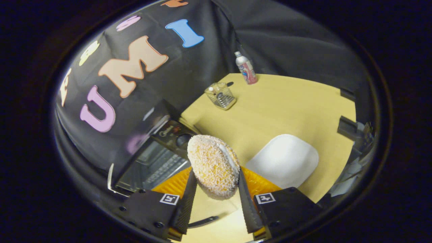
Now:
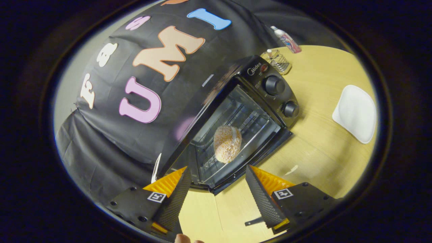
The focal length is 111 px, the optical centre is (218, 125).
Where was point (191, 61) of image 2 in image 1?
[148, 79]
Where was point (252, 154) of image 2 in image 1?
hidden
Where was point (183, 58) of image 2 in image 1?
[141, 76]
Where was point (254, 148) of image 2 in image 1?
hidden
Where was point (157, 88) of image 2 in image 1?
[113, 102]
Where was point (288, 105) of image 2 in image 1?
hidden
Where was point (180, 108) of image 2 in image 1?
[129, 124]
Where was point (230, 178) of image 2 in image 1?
hidden
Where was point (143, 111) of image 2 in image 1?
[99, 121]
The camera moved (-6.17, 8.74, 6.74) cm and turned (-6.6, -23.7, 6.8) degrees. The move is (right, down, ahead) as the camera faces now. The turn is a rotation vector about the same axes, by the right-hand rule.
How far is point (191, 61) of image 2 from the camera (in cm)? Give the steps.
Match in image 1: (148, 79)
Lens distortion: too large to triangulate
Estimated depth ≈ 49.9 cm
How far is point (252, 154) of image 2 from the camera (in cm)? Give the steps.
Match in image 1: hidden, so can't triangulate
Estimated depth ≈ 23.3 cm
